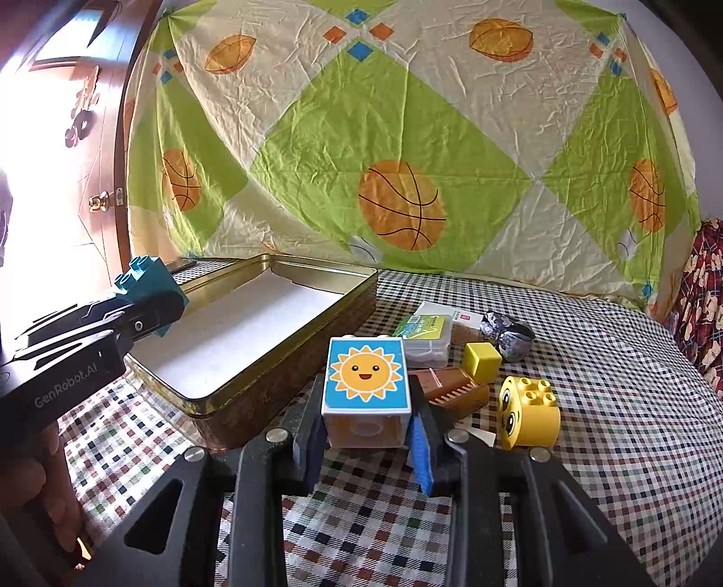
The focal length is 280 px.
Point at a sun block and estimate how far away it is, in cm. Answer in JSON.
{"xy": [367, 404], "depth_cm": 9.3}
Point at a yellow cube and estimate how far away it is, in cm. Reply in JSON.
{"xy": [483, 361], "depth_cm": 21.7}
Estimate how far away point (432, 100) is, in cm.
36.3
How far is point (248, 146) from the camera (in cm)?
45.1
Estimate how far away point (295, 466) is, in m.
0.069
